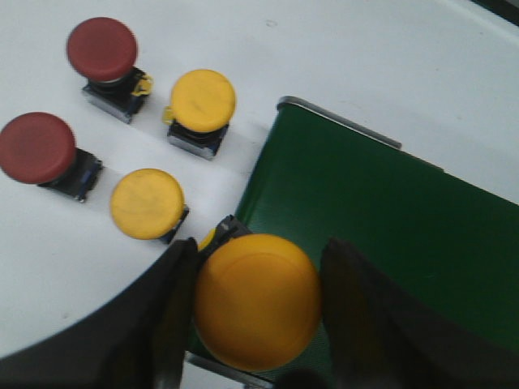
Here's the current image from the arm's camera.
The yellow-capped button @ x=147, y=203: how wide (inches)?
Around 1.5 inches across.

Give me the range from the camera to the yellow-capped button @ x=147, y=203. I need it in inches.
Depth: 8.3 inches.

